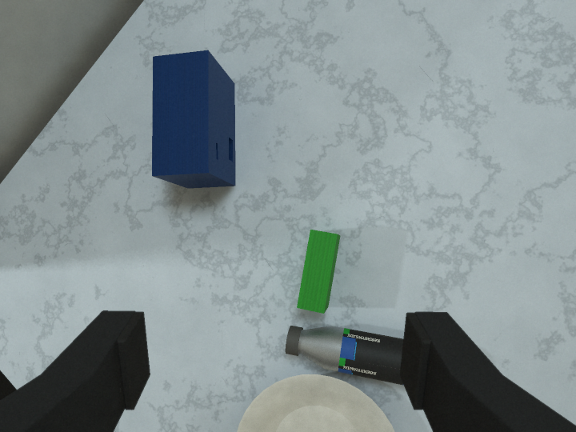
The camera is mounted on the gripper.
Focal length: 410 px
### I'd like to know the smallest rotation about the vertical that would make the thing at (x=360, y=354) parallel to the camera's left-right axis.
8 deg

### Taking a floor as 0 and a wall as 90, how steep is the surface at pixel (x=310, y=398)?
25 deg

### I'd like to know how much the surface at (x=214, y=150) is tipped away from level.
89 deg

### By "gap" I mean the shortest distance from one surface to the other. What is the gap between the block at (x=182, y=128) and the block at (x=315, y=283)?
11 centimetres

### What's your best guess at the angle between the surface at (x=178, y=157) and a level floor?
0 deg

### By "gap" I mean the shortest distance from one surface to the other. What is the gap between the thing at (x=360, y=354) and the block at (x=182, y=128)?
17 centimetres

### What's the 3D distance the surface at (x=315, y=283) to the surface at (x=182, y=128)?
21 centimetres

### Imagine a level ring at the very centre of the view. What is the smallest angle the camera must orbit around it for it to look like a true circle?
12 deg

